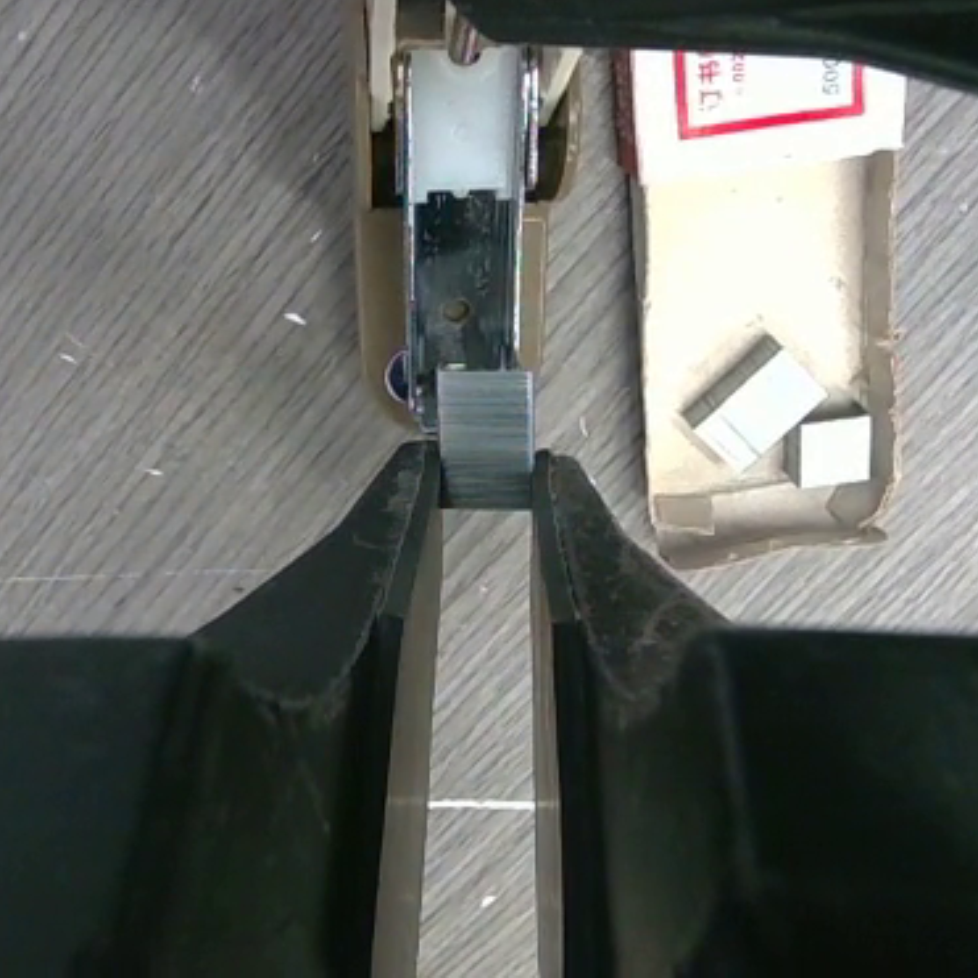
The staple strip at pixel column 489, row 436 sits 5 inches from the camera.
